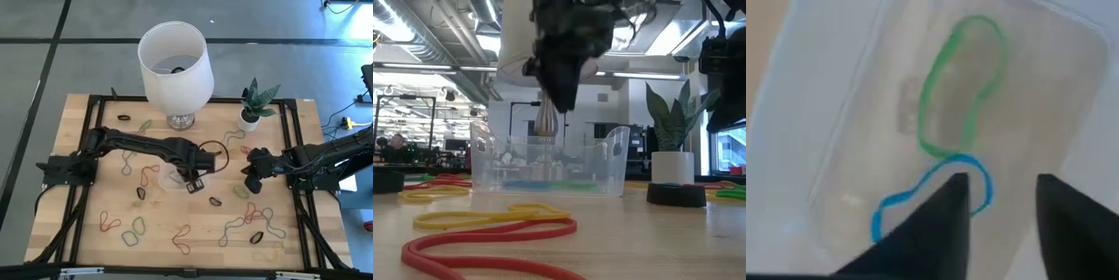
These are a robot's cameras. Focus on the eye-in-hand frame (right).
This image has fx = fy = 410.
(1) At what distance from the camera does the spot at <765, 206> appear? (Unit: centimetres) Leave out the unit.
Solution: 23.8
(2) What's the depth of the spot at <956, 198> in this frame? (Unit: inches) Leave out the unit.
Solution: 3.5
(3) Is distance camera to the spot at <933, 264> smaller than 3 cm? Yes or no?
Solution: no
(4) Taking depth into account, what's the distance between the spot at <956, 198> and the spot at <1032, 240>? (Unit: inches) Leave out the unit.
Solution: 6.0
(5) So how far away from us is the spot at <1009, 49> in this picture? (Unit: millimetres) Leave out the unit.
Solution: 207
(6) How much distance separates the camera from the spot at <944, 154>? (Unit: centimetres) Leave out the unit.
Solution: 22.2
